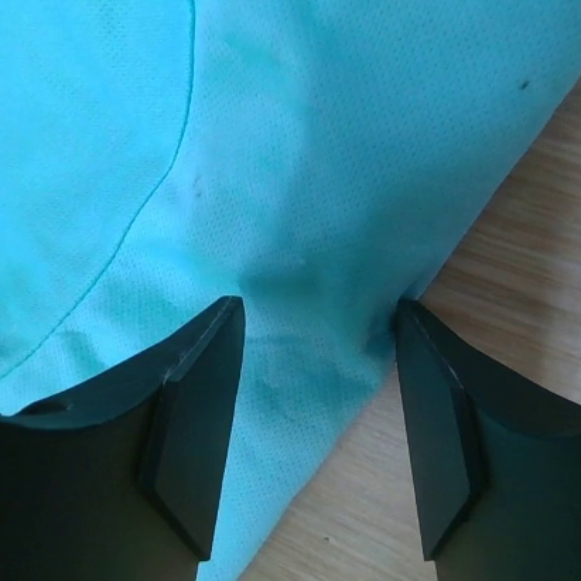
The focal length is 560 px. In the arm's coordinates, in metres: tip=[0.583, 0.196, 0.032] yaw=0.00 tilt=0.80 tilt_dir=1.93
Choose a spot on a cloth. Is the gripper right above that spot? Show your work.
Cloth: pixel (147, 113)
Where the gripper would land: (318, 306)
Error right in the image ≈ -0.053 m
Error up in the image ≈ 0.053 m
Image right, in the arm's axes = (cos(yaw), sin(yaw)) = (cos(0.00), sin(0.00)) = (1.000, 0.000)
Image up, in the arm's axes = (-sin(yaw), cos(yaw)) = (0.000, 1.000)
Move = error right * image right + error up * image up = -0.053 * (1.000, 0.000) + 0.053 * (0.000, 1.000) = (-0.053, 0.053) m
Target = tip + move = (0.583, 0.196) + (-0.053, 0.053) = (0.530, 0.249) m
Length of the move = sqrt((-0.053)^2 + 0.053^2) = 0.075 m
Lined up (within 0.02 m)? 0.075 >= 0.02, so no
